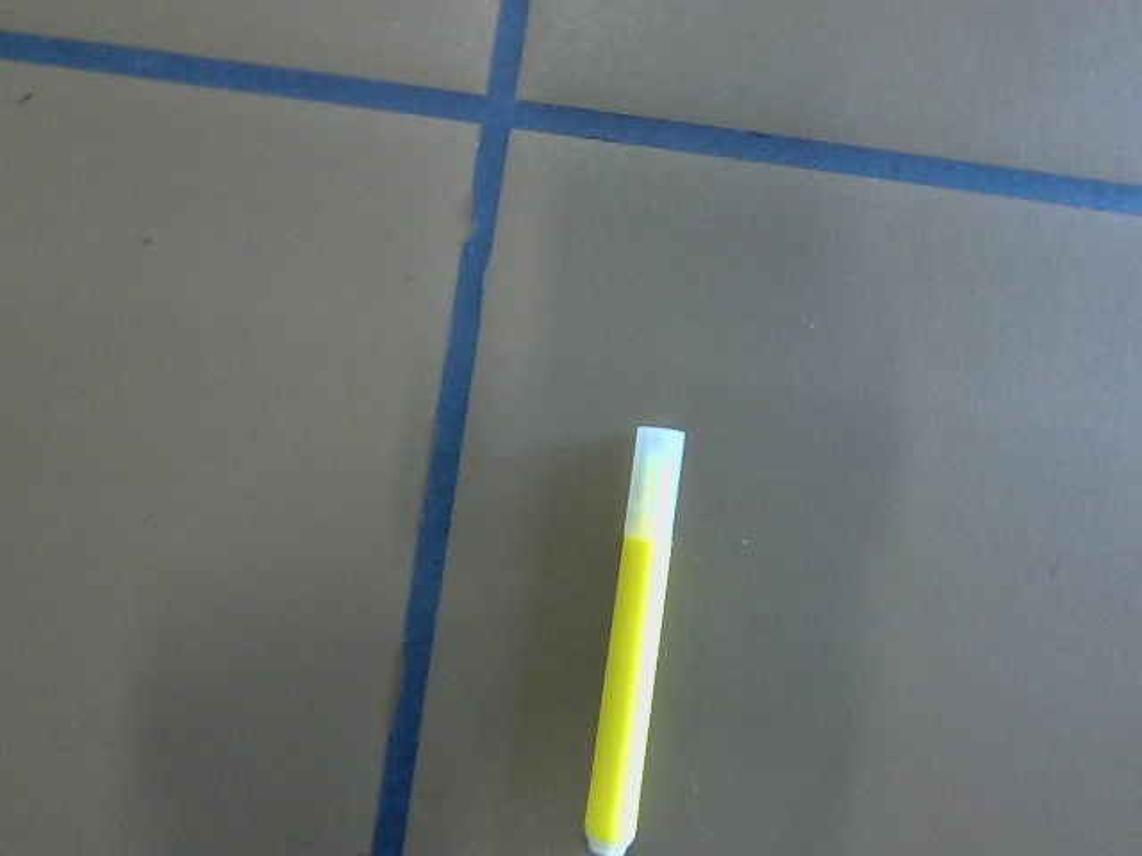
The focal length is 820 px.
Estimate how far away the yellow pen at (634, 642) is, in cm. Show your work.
Actual size ≈ 1.5 cm
Opposite edges: (611, 639), (657, 645)
Size in the image = √((657 - 611)² + (645 - 639)²) = 46 px
Depth = focal length × actual size / size in the image = 820 × 1.5 / 46 = 26.7 cm
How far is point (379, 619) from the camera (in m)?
0.269
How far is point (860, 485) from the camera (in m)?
0.275
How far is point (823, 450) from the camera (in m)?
0.276
